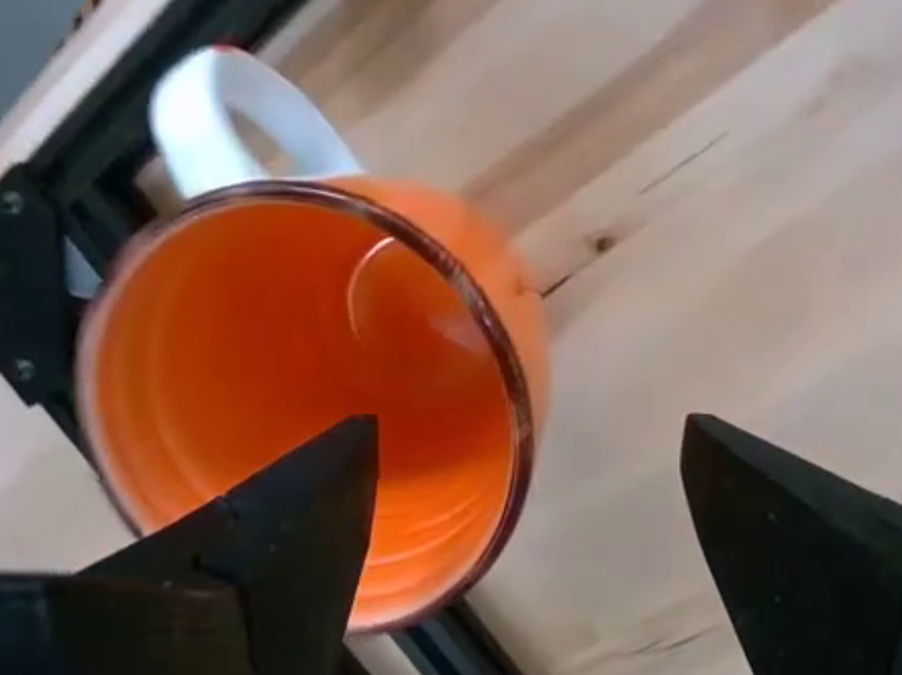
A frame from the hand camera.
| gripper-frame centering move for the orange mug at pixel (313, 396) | 0.060 meters to the left and 0.029 meters down. |
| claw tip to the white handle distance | 0.083 meters. |
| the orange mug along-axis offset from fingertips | 0.079 meters. |
